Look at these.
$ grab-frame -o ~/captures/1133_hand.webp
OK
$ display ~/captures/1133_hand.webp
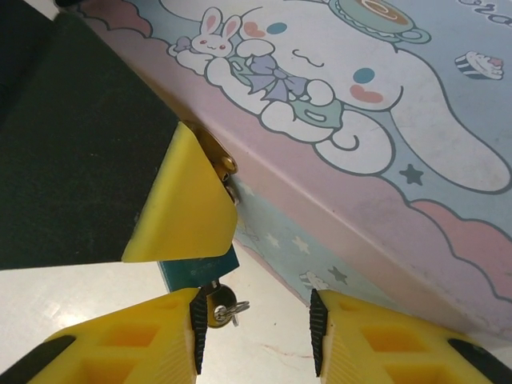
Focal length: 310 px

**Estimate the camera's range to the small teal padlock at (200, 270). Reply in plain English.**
Roughly 4.1 in.

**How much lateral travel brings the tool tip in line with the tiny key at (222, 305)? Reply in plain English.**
Maybe 0.5 in to the left.

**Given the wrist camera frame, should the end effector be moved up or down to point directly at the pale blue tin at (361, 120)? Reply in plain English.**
Shift up.

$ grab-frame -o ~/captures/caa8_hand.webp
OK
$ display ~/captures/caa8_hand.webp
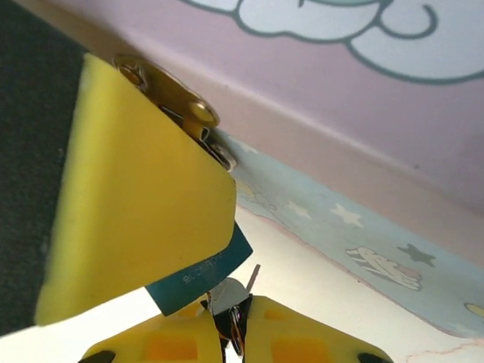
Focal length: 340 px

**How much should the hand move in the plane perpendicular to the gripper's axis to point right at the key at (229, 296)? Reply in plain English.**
0.1 in to the left and 0.4 in up to line up with the key at (229, 296).

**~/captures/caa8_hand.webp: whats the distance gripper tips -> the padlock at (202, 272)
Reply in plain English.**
The fingertips are 1.1 in from the padlock at (202, 272).

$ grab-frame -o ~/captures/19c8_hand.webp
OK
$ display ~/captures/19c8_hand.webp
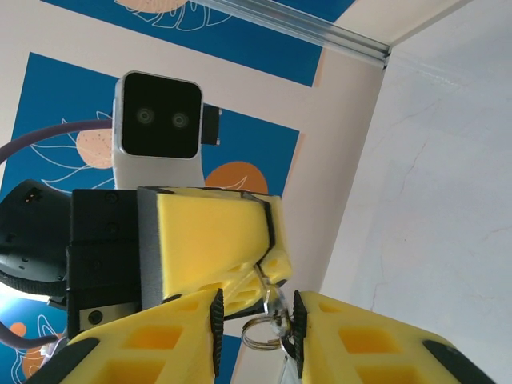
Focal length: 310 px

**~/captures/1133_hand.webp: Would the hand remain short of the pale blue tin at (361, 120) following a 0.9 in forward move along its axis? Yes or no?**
no

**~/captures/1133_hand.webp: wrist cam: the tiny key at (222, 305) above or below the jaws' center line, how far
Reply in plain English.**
0.6 in down in the tool frame.

